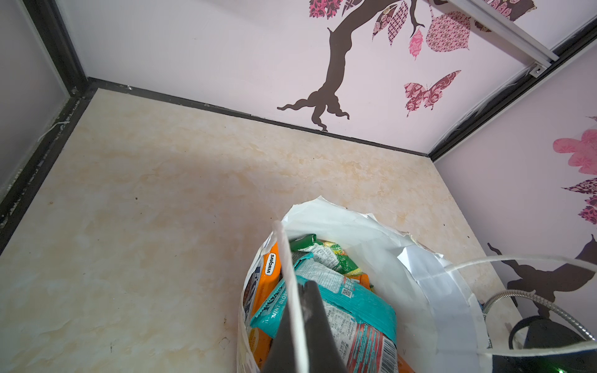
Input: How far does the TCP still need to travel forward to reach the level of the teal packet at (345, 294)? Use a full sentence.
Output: The forward distance from the fingertips along the gripper's axis to the teal packet at (345, 294) is 10.3 centimetres.
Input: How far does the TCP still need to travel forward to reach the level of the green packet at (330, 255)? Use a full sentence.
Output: The forward distance from the fingertips along the gripper's axis to the green packet at (330, 255) is 16.7 centimetres.
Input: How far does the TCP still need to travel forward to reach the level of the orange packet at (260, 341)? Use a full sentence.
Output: The forward distance from the fingertips along the gripper's axis to the orange packet at (260, 341) is 5.6 centimetres.
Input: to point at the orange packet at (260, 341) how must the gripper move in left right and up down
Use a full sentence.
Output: You point straight at the orange packet at (260, 341) after moving 4.0 centimetres to the left and 14.1 centimetres down.
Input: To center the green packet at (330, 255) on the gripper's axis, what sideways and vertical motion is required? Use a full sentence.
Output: The alignment correction needed for the green packet at (330, 255) in the end effector's frame is 4.6 centimetres to the right and 14.8 centimetres down.
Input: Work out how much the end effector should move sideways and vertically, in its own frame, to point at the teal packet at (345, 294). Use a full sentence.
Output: The sideways and vertical offset from the gripper's axis to the teal packet at (345, 294) is 5.4 centimetres to the right and 14.1 centimetres down.
